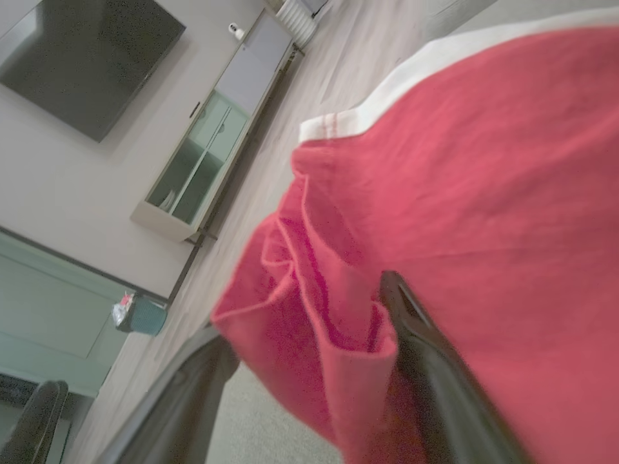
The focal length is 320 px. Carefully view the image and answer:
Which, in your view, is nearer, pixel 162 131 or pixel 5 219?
pixel 5 219

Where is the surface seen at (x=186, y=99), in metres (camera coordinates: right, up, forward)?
(-0.940, 1.011, 2.513)

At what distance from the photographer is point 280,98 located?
9.194 ft

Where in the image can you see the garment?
(512, 194)

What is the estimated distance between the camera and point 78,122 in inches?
78.58

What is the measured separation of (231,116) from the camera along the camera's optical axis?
234.9 centimetres

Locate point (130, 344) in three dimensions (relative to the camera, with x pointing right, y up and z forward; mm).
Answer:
(-1497, -940, 2583)

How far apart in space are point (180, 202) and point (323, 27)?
210.5 centimetres

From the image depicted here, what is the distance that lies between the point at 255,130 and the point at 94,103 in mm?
1182

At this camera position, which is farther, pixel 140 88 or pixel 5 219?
pixel 140 88

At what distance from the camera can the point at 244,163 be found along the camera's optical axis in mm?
2575

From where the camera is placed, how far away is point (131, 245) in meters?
2.080

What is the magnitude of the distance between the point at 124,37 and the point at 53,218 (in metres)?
1.356

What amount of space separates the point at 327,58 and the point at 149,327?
2146mm

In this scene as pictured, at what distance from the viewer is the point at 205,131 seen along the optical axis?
7.238 feet

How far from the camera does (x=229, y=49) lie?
2838 millimetres

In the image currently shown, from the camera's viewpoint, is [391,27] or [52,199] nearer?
[391,27]

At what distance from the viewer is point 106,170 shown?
6.817 feet
